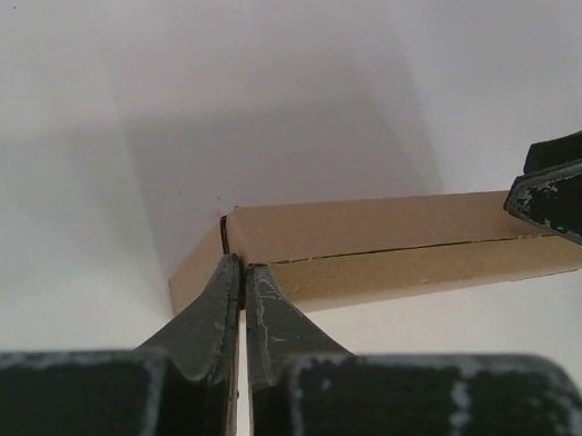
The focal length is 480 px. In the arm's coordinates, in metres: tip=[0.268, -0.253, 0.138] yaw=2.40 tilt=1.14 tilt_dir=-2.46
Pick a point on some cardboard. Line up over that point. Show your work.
Cardboard: pixel (365, 249)
Going straight down, the gripper lands at: (175, 295)
Gap right in the picture ≈ 0.036 m
Gap up in the picture ≈ 0.006 m
Picture right, in the arm's axes = (cos(yaw), sin(yaw)) = (cos(2.40), sin(2.40)) = (-0.737, 0.675)
Picture up, in the arm's axes = (-sin(yaw), cos(yaw)) = (-0.675, -0.737)
Move = gap right · picture right + gap up · picture up = 0.036 · (-0.737, 0.675) + 0.006 · (-0.675, -0.737) = (-0.031, 0.020) m
New position = tip + move = (0.268, -0.253) + (-0.031, 0.020) = (0.237, -0.233) m
Length of the move = √((-0.031)² + 0.020²) = 0.037 m
Lined up already (within 0.02 m)? 0.037 ≥ 0.02, so no
